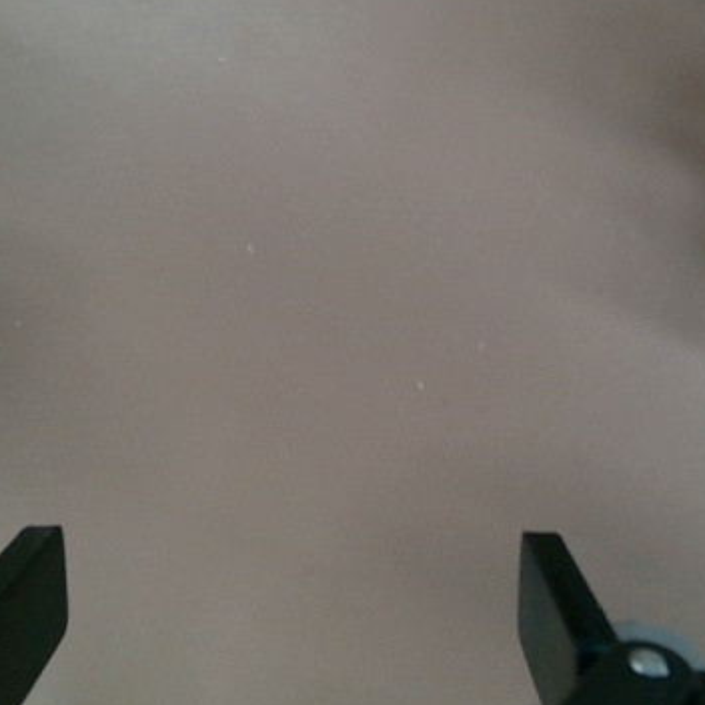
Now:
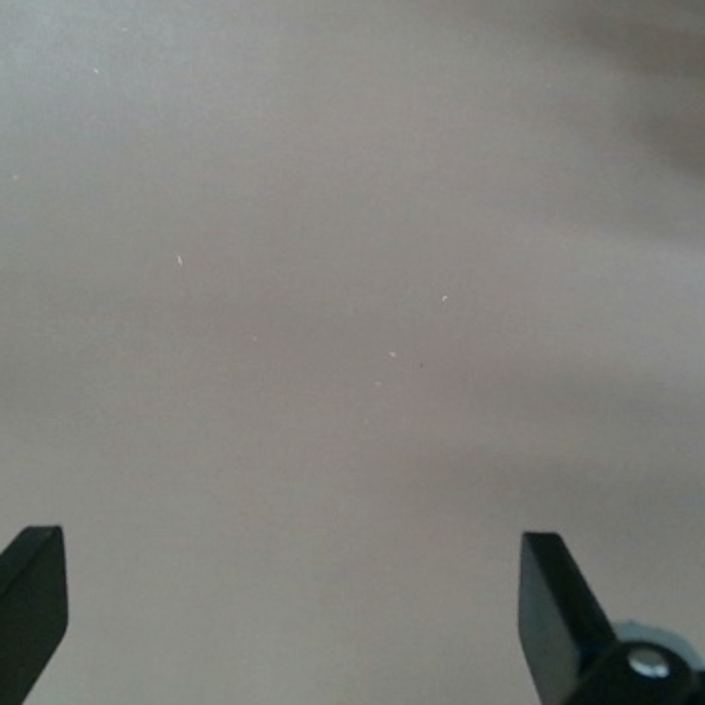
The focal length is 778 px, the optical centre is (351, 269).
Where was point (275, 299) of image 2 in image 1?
[327, 307]
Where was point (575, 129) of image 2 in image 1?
[640, 223]
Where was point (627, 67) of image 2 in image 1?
[702, 179]
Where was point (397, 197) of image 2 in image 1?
[463, 243]
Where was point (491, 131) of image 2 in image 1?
[564, 205]
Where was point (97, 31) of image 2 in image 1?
[232, 25]
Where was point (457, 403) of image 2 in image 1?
[469, 445]
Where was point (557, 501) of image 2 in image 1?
hidden
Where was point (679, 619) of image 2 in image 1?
hidden
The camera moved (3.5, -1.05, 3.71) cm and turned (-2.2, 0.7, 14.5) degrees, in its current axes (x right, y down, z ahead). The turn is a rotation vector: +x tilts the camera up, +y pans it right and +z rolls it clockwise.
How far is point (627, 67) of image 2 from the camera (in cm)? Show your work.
In image 1: (702, 179)
Lens distortion: small
With the camera's turn undone = (702, 179) rotated by (2.2, -0.7, -14.5) degrees = (656, 65)
Parallax in x = 656 - 627 = 29 px
Pixels from centre = 656 - 351 = 305 px
Depth = (focal length * move right - pixels from centre * move ahead) / parallax = (778 * 3.5 - 305 * 3.71) / 29 = (2723 - 1131.55) / 29 = 1591.45 / 29 = 54.9 cm
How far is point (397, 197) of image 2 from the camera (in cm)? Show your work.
In image 1: (463, 243)
Lens distortion: small
With the camera's turn undone = (463, 243) rotated by (2.2, -0.7, -14.5) degrees = (440, 187)
Parallax in x = 440 - 397 = 43 px
Pixels from centre = 440 - 351 = 89 px
Depth = (focal length * move right - pixels from centre * move ahead) / parallax = (778 * 3.5 - 89 * 3.71) / 43 = (2723 - 330.19) / 43 = 2392.81 / 43 = 55.6 cm
